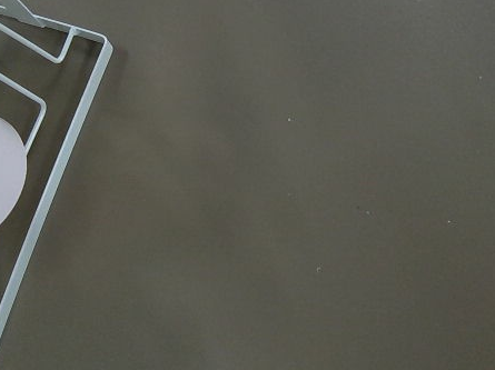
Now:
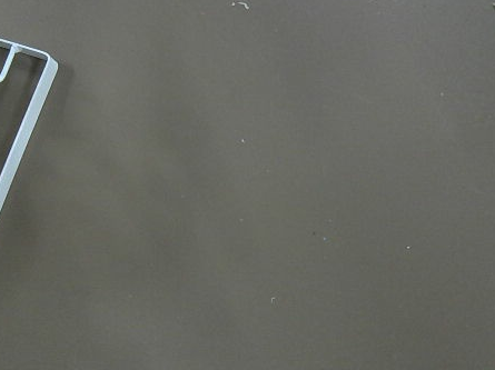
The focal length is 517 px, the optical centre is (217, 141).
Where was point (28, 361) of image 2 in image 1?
[85, 324]
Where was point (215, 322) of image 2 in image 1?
[263, 290]
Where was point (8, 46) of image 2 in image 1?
[66, 29]
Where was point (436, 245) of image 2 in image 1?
[476, 219]
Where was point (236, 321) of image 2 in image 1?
[283, 289]
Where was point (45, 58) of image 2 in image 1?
[101, 41]
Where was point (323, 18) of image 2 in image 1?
[365, 5]
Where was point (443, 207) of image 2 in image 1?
[482, 183]
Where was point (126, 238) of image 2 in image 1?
[178, 210]
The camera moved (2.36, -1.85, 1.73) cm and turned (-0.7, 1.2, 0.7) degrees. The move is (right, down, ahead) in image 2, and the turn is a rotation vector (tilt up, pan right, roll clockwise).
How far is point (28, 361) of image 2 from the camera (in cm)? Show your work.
Same point in image 1: (85, 324)
Lens distortion: small
Without the rotation = (85, 324) rotated by (0.7, -1.2, -0.7) degrees = (76, 320)
Shift in x = 76 − 28 = 48 px
Pixels from centre = 76 − 217 = -141 px
Depth = (focal length × move right − pixels from centre × move ahead) ÷ shift = (517 × 2.36 − (-141) × 1.73) ÷ 48 = (1220.12 − (-243.93)) ÷ 48 = 1464.05 ÷ 48 = 30.5 cm
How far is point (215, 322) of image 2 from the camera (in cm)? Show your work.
Same point in image 1: (263, 290)
Lens distortion: small
Without the rotation = (263, 290) rotated by (0.7, -1.2, -0.7) degrees = (254, 282)
Shift in y = 282 − 322 = -40 px
Pixels from centre = 282 − 141 = 141 px
Depth = (focal length × move down − pixels from centre × move ahead) ÷ shift = (517 × (-1.85) − 141 × 1.73) ÷ (-40) = (-956.45 − 243.93) ÷ (-40) = -1200.38 ÷ (-40) = 30.0 cm
